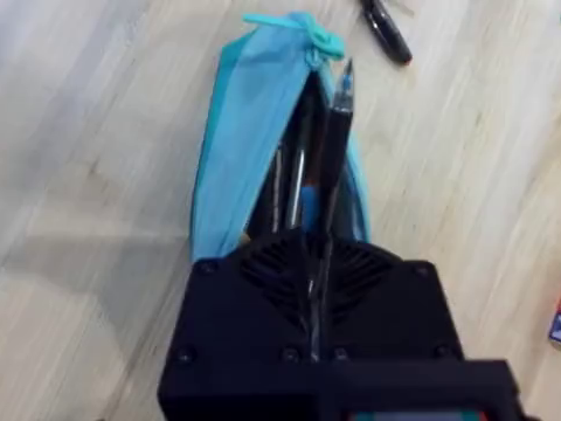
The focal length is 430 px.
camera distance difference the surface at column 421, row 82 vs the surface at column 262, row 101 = 117 millimeters
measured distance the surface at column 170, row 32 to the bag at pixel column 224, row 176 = 125 millimeters
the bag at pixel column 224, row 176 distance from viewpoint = 253 millimeters
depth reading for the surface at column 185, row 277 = 309 millimeters
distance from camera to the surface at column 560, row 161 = 418 millimeters
